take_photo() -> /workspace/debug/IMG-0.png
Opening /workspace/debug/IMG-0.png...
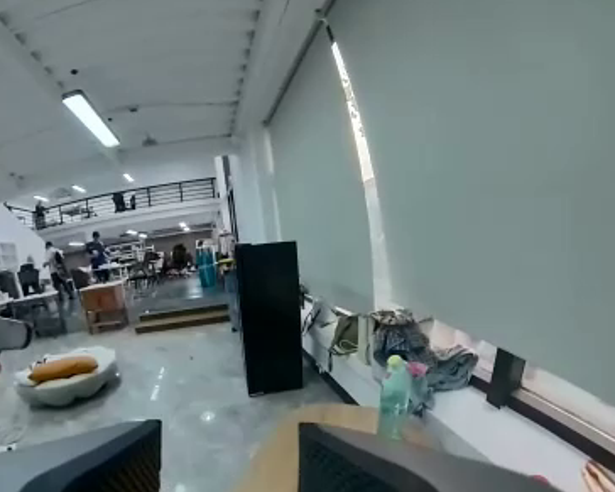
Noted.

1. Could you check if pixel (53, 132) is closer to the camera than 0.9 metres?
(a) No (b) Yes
(a) No
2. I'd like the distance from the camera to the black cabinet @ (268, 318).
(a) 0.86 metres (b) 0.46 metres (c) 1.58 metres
(c) 1.58 metres
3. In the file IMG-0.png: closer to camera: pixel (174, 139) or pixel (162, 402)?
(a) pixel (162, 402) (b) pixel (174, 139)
(a) pixel (162, 402)
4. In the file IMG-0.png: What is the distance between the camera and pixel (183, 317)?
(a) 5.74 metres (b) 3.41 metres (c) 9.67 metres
(b) 3.41 metres
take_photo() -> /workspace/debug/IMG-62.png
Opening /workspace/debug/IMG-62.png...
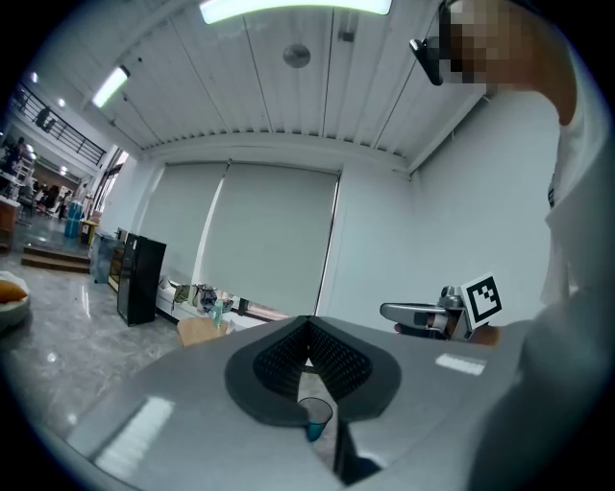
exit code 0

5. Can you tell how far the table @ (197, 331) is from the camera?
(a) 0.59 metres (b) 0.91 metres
(b) 0.91 metres
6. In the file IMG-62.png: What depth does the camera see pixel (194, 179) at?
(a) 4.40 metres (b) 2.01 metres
(b) 2.01 metres
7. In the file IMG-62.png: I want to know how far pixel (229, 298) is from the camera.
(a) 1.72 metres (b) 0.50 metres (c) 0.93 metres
(a) 1.72 metres
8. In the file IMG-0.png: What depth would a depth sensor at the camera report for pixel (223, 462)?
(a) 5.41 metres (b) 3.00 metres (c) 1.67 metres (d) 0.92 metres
(d) 0.92 metres
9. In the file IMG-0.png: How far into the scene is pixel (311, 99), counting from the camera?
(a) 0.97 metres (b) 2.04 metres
(b) 2.04 metres
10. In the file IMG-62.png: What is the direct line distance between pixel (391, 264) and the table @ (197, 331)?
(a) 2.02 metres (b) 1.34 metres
(a) 2.02 metres
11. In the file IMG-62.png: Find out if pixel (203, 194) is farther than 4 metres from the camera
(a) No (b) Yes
(a) No
